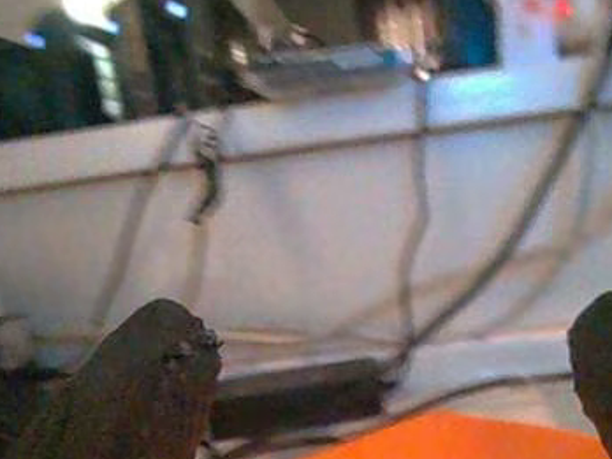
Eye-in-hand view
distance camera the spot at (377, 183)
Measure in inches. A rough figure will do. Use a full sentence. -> In this image, the depth of the spot at (377, 183) is roughly 22 inches.
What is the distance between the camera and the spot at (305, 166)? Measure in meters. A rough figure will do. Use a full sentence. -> The spot at (305, 166) appears at a camera distance of 0.56 meters.
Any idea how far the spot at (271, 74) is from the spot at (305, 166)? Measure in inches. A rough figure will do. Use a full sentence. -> The real-world distance between the spot at (271, 74) and the spot at (305, 166) is approximately 3 inches.
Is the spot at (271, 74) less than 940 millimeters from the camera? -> yes
